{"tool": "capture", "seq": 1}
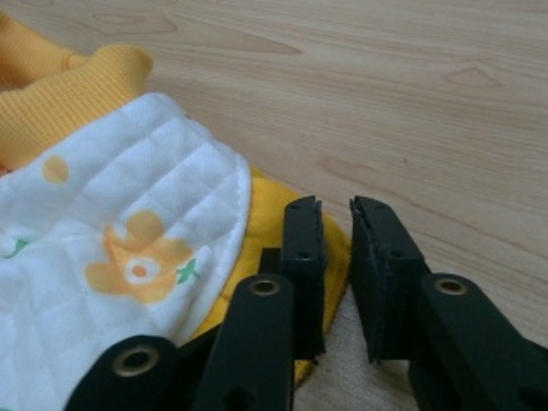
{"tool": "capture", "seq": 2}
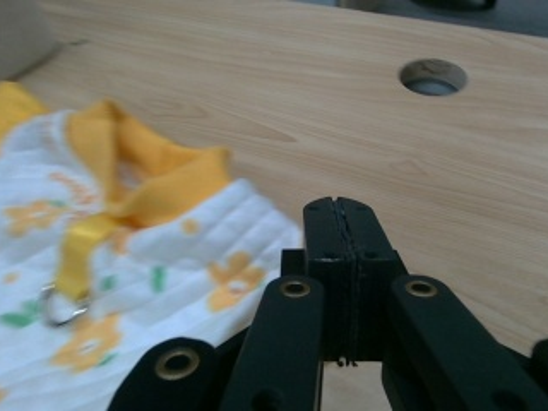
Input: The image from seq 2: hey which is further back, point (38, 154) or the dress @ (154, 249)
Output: point (38, 154)
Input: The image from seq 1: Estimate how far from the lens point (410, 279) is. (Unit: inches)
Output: 2.8 in
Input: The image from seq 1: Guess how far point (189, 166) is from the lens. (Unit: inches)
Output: 3.8 in
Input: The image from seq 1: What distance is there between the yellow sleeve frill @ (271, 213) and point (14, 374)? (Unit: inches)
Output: 2.7 in
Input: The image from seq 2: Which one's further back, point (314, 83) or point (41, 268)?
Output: point (314, 83)
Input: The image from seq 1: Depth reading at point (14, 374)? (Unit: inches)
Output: 3.3 in
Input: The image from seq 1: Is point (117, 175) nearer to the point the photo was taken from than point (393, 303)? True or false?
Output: false
